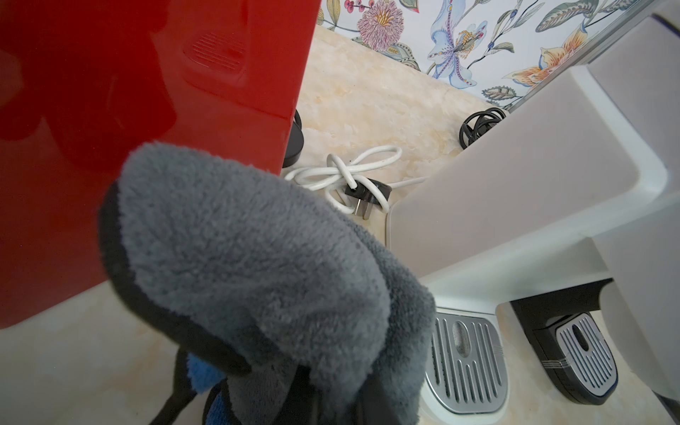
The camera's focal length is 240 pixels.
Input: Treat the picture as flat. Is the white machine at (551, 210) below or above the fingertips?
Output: above
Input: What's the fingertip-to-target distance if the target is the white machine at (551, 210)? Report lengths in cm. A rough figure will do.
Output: 13
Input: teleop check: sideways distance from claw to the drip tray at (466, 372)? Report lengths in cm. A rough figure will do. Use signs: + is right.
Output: 11
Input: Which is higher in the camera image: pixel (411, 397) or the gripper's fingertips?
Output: the gripper's fingertips
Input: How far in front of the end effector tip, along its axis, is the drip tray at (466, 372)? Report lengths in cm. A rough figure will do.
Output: 6
